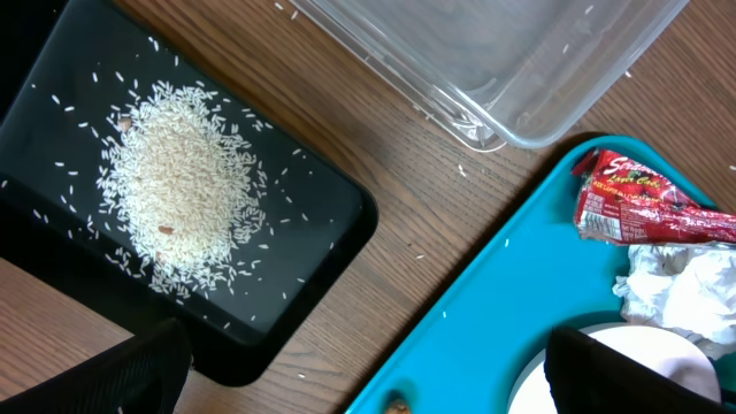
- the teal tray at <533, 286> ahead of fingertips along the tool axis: 18.0 centimetres
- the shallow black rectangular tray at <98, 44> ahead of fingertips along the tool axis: 20.8 centimetres
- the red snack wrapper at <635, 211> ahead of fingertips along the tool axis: 17.6 centimetres
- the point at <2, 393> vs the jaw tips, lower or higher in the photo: lower
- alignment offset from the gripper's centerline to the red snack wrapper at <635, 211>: right: 19.9 centimetres / down: 5.1 centimetres
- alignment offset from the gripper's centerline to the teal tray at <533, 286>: right: 13.7 centimetres / down: 12.4 centimetres
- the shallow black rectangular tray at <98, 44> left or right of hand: left
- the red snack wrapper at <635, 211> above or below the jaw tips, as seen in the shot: above
